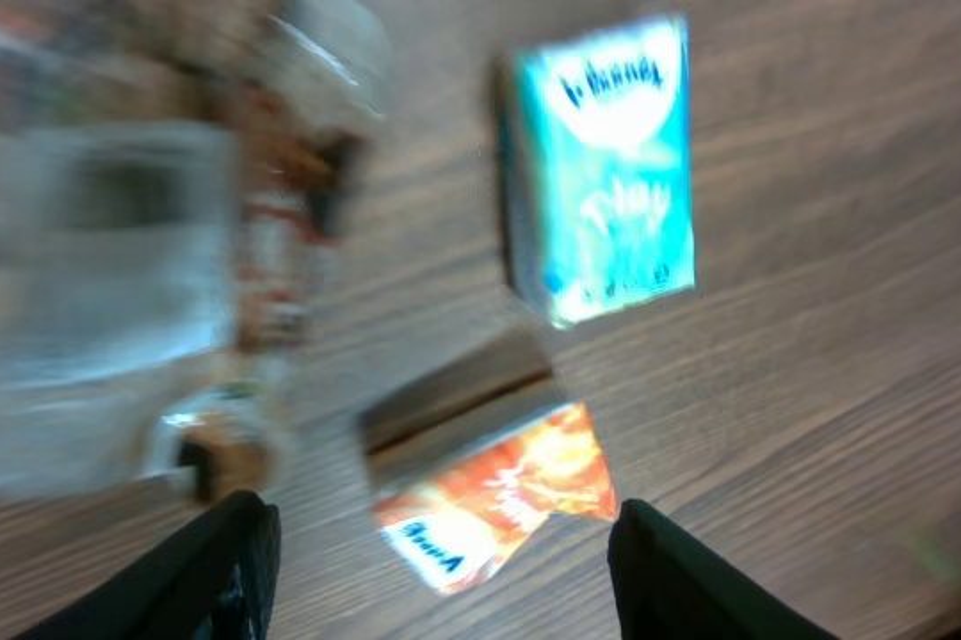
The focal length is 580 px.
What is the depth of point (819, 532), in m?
0.273
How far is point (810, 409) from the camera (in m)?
0.240
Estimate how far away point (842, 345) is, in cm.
23.0
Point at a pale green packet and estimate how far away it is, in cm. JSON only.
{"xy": [593, 89], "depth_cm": 13.9}
